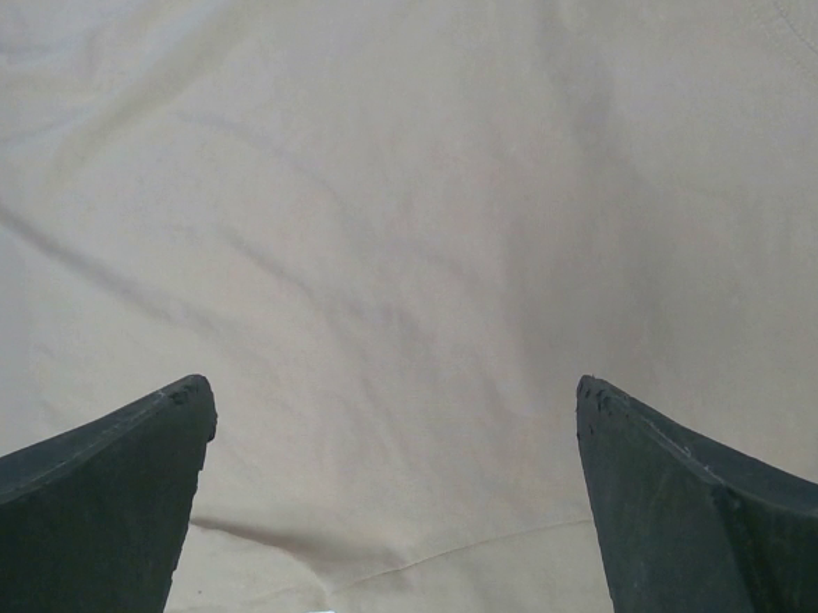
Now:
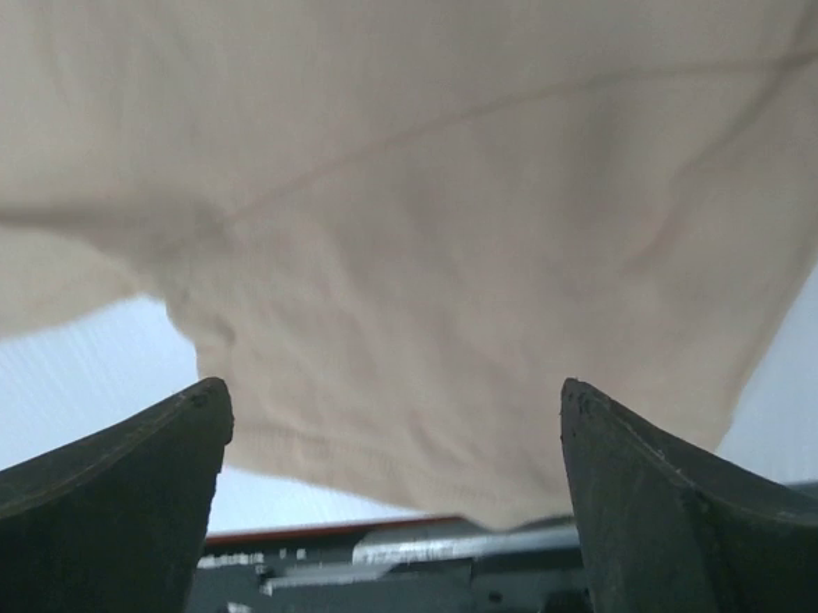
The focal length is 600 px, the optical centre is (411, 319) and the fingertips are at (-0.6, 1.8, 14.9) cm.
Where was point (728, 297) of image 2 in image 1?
out of view
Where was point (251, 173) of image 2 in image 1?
[430, 536]
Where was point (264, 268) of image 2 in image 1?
[425, 608]
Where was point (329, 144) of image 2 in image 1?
[487, 525]
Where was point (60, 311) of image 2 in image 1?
[265, 612]
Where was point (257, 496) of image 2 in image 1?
out of view
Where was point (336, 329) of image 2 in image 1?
out of view
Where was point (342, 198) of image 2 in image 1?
[490, 564]
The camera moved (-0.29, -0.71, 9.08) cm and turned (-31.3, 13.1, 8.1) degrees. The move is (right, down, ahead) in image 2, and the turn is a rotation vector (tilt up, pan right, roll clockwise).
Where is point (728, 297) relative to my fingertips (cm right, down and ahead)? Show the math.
In image 1: out of view, so can't triangulate
Depth by eye ~ 18.3 cm
Right of the camera = (x - centre x) * depth / focal length = (728 - 411) * 18.3 / 600 = 9.7 cm
Down from the camera = (y - centre y) * depth / focal length = (297 - 319) * 18.3 / 600 = -0.7 cm
Offset = (right, down, depth) - fingertips = (9.7, -0.7, 18.3) - (-0.6, 1.8, 14.9) = (10.3, -2.5, 3.4) cm
Between the fingers? no
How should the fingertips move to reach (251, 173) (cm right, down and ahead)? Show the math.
In image 1: (430, 536)
Lens distortion: small
With the camera's turn undone = (430, 536) rotated by (31.3, -13.1, -8.1) degrees = (297, 203)
Parallax in x = 297 - 251 = 46 px
Pixels from centre = 297 - 411 = -114 px
Depth = (focal length * move right - pixels from centre * move ahead) / parallax = (600 * (-0.29) - (-114) * 9.08) / 46 = (-174 - (-1035.12)) / 46 = 861.12 / 46 = 18.7 cm
Right of the camera = (x - centre x) * depth / focal length = (251 - 411) * 18.7 / 600 = -5.0 cm
Down from the camera = (y - centre y) * depth / focal length = (173 - 319) * 18.7 / 600 = -4.6 cm
Offset = (right, down, depth) - fingertips = (-5.0, -4.6, 18.7) - (-0.6, 1.8, 14.9) = (-4.4, -6.4, 3.8) cm
Between the fingers? no
